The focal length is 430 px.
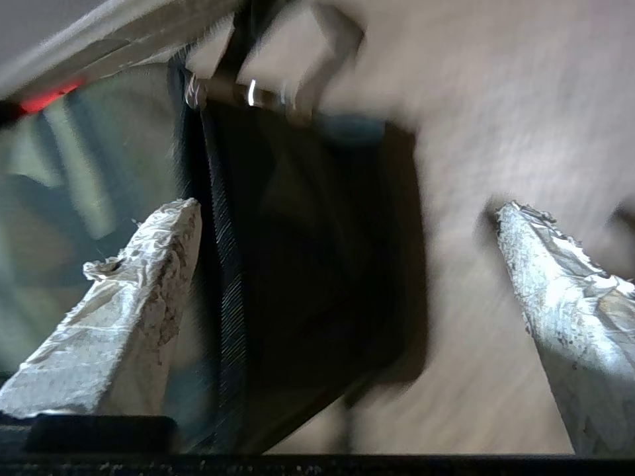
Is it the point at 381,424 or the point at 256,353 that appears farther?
the point at 381,424

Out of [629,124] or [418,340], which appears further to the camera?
[418,340]

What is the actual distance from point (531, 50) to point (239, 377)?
251 mm

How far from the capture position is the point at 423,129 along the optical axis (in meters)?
0.302

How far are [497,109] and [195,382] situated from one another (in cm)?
23.8

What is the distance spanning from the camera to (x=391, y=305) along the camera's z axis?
0.313 meters

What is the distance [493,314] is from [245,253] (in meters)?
0.175

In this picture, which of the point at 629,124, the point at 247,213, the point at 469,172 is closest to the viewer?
the point at 247,213

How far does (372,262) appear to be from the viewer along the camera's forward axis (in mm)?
294

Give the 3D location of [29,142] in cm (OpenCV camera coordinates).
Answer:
(-16.3, -5.4, 24.0)

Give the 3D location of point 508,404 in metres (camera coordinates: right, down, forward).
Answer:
(0.121, 0.105, 0.269)

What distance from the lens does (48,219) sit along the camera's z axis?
0.786 feet

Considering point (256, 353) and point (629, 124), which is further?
point (629, 124)

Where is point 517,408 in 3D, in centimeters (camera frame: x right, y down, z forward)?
(12.5, 10.6, 26.6)

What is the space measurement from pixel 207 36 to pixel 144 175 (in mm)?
290

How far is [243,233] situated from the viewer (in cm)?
18.6

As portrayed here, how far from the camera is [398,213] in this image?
0.314m

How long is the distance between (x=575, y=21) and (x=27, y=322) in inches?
15.09

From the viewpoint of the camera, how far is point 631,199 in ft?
0.764

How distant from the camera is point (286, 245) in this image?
21.0 centimetres

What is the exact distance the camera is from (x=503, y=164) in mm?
271

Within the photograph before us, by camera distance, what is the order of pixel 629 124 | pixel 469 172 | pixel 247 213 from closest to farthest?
pixel 247 213, pixel 629 124, pixel 469 172

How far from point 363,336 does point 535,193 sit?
0.138 meters
